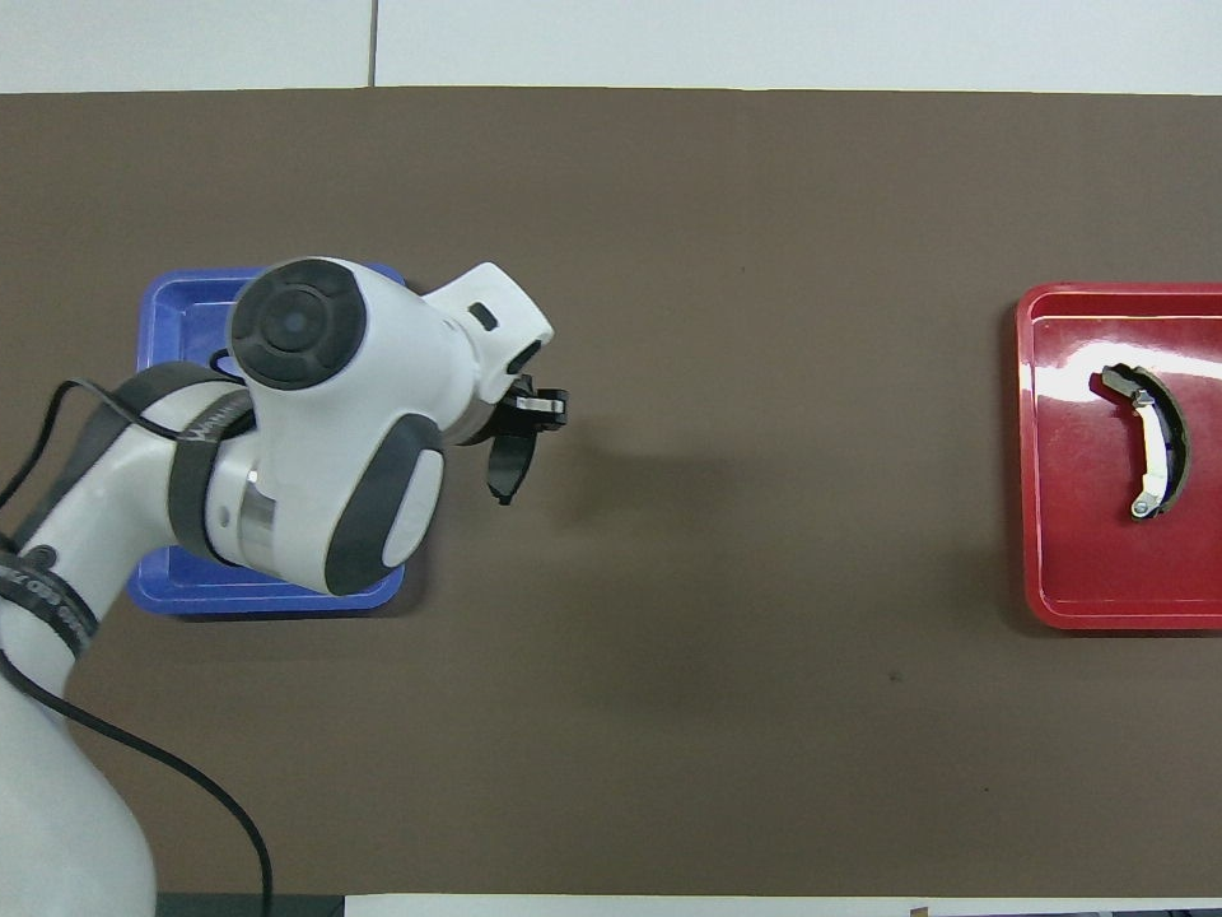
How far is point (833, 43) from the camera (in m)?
0.910
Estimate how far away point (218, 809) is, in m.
0.815
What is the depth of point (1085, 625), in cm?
81.8
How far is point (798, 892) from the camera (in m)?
0.810
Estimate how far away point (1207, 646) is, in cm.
83.7
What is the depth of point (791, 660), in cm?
83.9
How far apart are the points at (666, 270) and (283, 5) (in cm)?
49.9
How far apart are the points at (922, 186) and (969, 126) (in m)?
0.081
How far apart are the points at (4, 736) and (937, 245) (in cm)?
80.2
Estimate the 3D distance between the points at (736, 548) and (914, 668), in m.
0.206
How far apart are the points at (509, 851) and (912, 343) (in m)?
0.622
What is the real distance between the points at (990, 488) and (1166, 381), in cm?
20.1
